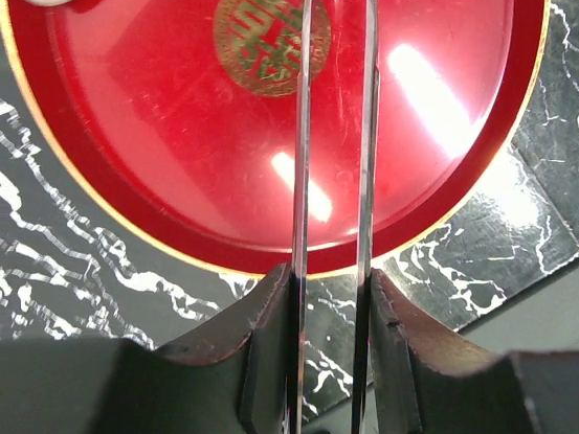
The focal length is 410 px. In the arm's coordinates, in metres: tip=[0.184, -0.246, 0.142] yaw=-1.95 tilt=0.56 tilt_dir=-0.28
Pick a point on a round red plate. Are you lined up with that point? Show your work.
Round red plate: at (157, 78)
Where the gripper would land: (345, 194)
Gap right in the picture ≈ -0.121 m
Gap up in the picture ≈ 0.072 m
Picture right, in the arm's axes = (cos(yaw), sin(yaw)) = (cos(-1.95), sin(-1.95)) = (-0.370, -0.929)
Picture up, in the arm's axes = (-sin(yaw), cos(yaw)) = (0.929, -0.370)
Move = gap right * picture right + gap up * picture up = -0.121 * (-0.370, -0.929) + 0.072 * (0.929, -0.370) = (0.112, 0.086) m
Goal = tip + move = (0.184, -0.246) + (0.112, 0.086) = (0.296, -0.160) m
Length of the move = sqrt(0.112^2 + 0.086^2) = 0.141 m
Lined up (within 0.02 m)? 0.141 >= 0.02, so no
